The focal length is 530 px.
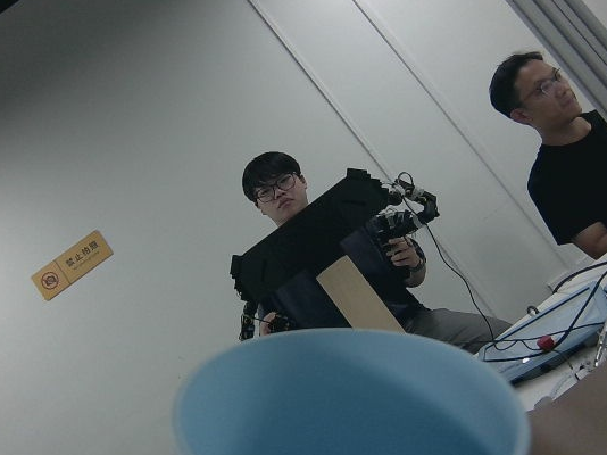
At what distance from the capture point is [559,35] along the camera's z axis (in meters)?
0.672

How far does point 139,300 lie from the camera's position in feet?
8.495

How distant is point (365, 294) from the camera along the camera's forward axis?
1273 mm

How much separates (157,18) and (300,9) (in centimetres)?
75.0

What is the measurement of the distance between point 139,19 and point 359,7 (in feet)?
3.780

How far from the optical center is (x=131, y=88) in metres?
2.722

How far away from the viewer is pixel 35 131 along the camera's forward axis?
270.4 cm

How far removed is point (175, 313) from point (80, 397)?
0.607m

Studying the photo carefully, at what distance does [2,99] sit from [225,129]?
1180mm

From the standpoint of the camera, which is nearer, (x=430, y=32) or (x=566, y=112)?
(x=566, y=112)

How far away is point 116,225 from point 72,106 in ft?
2.209

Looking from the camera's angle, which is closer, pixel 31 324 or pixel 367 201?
pixel 367 201

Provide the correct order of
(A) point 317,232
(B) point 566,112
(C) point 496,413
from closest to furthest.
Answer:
1. (C) point 496,413
2. (A) point 317,232
3. (B) point 566,112

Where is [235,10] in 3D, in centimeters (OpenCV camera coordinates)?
(-35.2, -112.8, 275.4)

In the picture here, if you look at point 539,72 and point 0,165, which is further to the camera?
point 0,165

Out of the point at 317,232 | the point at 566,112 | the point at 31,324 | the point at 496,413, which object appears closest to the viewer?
the point at 496,413

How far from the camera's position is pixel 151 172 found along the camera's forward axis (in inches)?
105.03

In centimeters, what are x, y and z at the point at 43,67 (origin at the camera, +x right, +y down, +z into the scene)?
(-135.6, -83.4, 274.5)

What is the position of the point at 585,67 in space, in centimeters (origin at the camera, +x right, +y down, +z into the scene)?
(35.5, -20.1, 66.8)

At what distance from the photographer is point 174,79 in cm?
272.4

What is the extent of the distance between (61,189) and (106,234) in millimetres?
332

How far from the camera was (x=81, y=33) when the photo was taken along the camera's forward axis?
9.062 feet

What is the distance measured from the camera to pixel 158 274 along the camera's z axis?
2.604 meters
